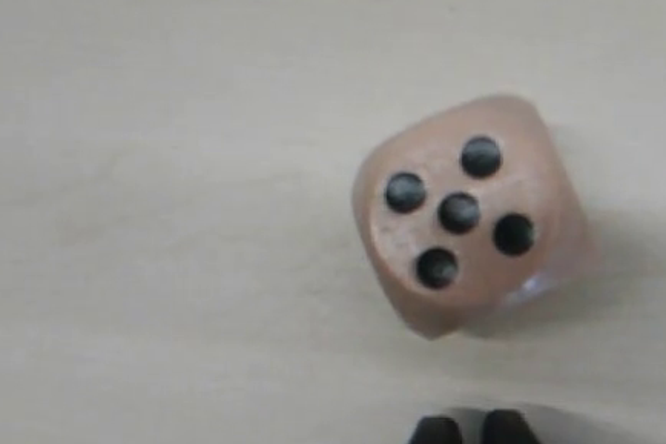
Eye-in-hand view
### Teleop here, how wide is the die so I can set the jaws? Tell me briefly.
About 0.029 m, judging by the image.

